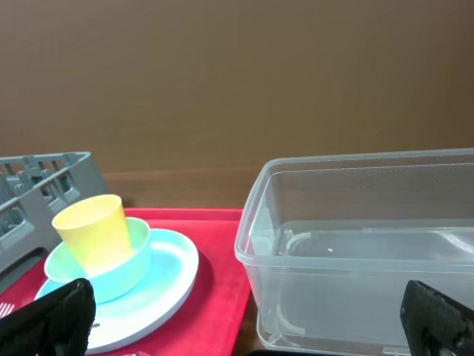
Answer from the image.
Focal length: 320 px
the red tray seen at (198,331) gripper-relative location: 4.7 cm left, 18.7 cm down, 14.1 cm forward
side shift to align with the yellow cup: 16.6 cm left
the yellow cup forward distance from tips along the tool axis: 20.9 cm
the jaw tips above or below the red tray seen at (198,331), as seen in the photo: above
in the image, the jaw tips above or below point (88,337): above
